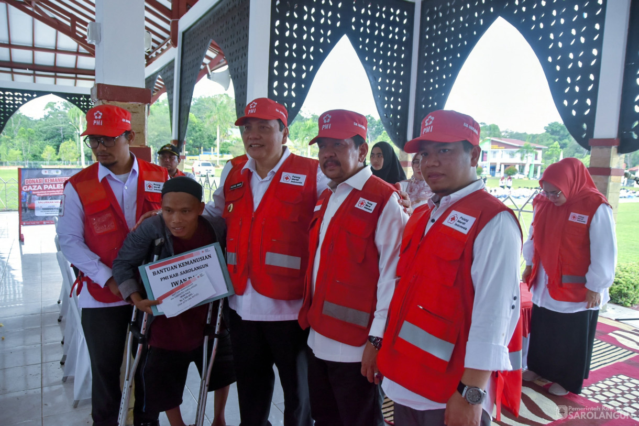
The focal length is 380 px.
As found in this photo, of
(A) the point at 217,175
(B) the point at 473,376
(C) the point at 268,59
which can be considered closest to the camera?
(B) the point at 473,376

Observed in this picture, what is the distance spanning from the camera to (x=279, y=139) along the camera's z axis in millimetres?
2041

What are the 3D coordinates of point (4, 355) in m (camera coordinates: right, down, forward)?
(-2.71, 1.23, 3.28)

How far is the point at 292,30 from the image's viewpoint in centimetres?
521

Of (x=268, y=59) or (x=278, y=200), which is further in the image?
(x=268, y=59)

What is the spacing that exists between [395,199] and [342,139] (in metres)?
0.35

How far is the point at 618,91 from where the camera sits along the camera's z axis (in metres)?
3.99

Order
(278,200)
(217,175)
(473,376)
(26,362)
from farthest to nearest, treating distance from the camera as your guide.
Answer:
(217,175) → (26,362) → (278,200) → (473,376)

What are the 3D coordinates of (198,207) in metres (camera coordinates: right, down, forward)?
(-0.60, -0.03, 1.89)

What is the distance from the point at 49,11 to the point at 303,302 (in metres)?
15.0

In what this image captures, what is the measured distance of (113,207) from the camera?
6.48ft

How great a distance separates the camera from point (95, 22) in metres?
2.90

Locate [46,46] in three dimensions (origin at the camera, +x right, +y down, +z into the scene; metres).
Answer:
(-9.70, -5.91, 13.52)

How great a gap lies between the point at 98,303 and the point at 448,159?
5.93 feet

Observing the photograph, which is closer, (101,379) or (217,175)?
(101,379)

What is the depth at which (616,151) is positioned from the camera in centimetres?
412

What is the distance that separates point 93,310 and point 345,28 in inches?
205

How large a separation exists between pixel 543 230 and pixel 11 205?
58.6ft

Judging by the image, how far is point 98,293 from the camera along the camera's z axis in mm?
1922

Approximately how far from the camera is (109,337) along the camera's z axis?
1968mm

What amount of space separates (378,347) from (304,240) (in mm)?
653

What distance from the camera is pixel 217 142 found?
39.0 meters

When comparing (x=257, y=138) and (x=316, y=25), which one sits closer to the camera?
(x=257, y=138)
